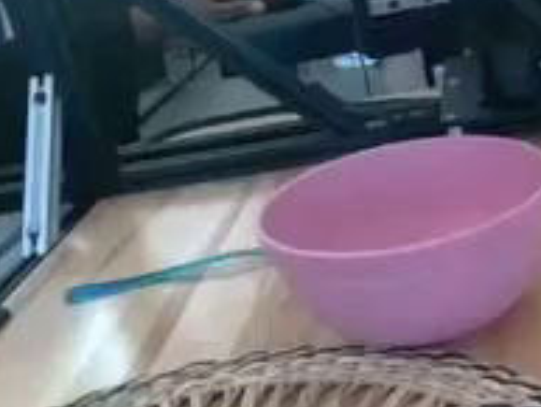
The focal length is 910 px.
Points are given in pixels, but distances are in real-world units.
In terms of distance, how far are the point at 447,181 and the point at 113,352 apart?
0.215m

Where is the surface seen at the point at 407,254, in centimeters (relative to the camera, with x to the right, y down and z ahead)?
(6.0, 2.2, 38.7)

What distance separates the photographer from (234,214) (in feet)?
2.344

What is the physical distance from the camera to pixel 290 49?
116.0 cm

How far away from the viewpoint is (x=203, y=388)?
430 mm

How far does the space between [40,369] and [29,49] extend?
0.353 meters

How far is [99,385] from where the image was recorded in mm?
495

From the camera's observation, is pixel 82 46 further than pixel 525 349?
Yes

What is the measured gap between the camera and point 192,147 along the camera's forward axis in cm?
86.7

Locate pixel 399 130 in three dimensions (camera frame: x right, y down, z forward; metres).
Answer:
(0.111, -0.061, 0.771)

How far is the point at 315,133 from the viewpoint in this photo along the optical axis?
810 millimetres

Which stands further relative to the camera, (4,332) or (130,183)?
(130,183)

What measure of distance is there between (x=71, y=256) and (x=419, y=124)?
0.974 feet

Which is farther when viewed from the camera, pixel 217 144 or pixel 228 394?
pixel 217 144

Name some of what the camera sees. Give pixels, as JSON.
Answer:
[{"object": "bowl", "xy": [410, 237]}]

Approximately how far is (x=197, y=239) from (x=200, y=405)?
0.883 feet

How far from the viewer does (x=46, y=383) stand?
0.515 m

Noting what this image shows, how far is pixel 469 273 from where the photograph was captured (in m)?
0.394
